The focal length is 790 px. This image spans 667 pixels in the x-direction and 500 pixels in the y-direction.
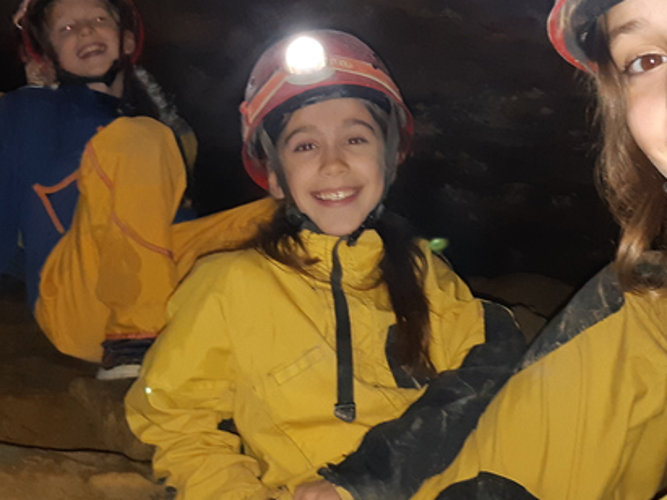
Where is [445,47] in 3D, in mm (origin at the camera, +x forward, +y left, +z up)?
(4590, -661, 1187)

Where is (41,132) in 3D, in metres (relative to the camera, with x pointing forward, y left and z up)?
(3.42, 1.23, 0.50)

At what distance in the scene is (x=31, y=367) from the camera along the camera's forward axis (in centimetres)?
356

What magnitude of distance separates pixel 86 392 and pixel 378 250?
1.52 metres

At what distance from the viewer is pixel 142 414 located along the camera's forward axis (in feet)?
7.42

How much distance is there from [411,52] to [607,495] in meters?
3.26

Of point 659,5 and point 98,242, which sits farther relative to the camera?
point 98,242

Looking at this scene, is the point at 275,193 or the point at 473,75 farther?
the point at 473,75

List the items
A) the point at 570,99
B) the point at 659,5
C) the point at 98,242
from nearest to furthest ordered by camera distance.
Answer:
the point at 659,5 → the point at 98,242 → the point at 570,99

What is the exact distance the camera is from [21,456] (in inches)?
101

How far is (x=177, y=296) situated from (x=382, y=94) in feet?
3.20

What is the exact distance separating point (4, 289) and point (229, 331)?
2.79 metres

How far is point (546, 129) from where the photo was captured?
15.7ft

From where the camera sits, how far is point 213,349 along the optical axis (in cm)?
228

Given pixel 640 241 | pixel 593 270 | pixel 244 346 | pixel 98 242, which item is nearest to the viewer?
pixel 640 241

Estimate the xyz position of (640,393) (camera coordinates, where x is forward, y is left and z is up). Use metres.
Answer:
(1.99, -0.79, -0.37)

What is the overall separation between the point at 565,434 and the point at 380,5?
3096 millimetres

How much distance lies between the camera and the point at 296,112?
8.62 ft

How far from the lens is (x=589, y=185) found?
5002 mm

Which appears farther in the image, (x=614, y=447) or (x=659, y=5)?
(x=614, y=447)

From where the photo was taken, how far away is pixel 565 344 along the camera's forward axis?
6.77ft

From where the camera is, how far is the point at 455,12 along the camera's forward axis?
4.27 meters

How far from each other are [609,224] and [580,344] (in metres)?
3.32
